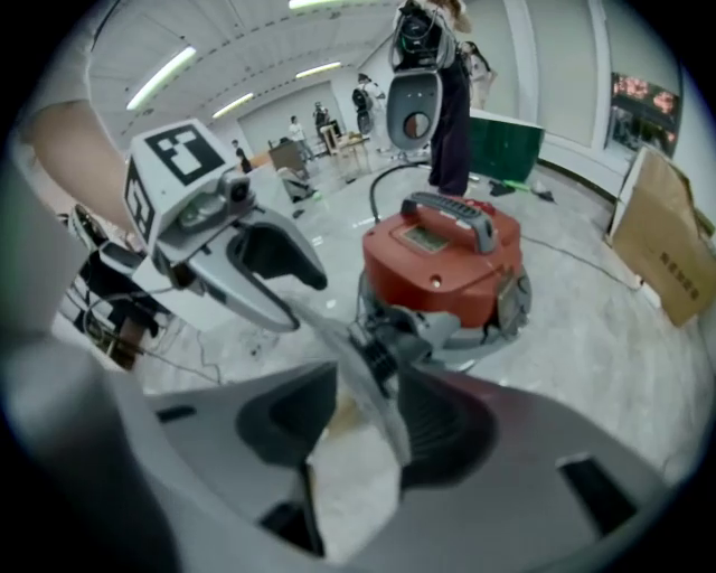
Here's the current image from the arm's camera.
Q: what is distance of pixel (302, 268) to the camera
No need to be exact.
A: 7 inches
Q: Estimate the camera's range to pixel (510, 273). No need to be exact.
A: 7 inches
Q: How far would I have to move to get from pixel (510, 273) to pixel (420, 260) in a straight line? No need to be exact.
A: 5 inches
